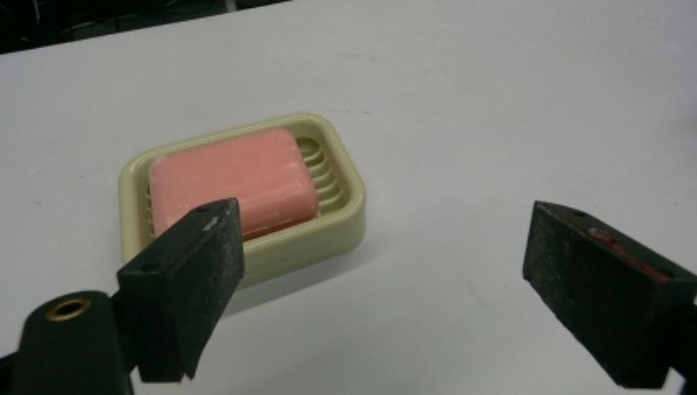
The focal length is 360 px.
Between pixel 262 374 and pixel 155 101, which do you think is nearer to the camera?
pixel 262 374

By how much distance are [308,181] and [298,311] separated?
0.067 m

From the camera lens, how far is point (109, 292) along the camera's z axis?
0.184 m

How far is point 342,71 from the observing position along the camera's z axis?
11.75 inches

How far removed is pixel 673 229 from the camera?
0.219 m

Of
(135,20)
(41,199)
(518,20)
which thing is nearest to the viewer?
(41,199)

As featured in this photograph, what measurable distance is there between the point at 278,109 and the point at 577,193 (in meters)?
0.216

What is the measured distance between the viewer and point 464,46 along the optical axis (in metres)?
0.327

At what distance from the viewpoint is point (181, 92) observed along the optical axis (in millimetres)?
276

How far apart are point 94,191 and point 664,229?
1.165 ft

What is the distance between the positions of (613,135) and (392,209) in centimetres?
18.7

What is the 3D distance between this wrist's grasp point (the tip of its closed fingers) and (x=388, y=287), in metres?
0.090

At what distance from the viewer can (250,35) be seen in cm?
32.5

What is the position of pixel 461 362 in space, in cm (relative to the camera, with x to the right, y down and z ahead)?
(5.5, 8.0, 17.0)

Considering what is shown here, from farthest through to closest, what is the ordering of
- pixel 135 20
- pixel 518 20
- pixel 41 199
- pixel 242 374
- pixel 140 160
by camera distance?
pixel 135 20 → pixel 518 20 → pixel 41 199 → pixel 140 160 → pixel 242 374

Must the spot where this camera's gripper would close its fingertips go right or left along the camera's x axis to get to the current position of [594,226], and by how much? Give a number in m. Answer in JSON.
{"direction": "right", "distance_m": 0.043}

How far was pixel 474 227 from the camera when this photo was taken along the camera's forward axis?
215 mm

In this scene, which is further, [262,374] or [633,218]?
[633,218]

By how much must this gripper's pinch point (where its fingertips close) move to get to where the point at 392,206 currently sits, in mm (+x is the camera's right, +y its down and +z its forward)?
(17, -1, 109)

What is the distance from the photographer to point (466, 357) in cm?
17.2

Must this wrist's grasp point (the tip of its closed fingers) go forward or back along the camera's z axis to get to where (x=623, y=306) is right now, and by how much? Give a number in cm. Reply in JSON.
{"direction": "back", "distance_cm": 4.6}

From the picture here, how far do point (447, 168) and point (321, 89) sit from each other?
0.391 feet

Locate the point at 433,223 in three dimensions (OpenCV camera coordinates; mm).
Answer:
(52, 16, 216)

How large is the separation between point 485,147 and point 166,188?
0.675 ft

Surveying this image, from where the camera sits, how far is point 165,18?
1457 millimetres

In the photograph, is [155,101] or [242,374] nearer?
[242,374]

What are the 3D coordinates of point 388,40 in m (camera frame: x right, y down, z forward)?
(0.039, -0.145, 0.328)
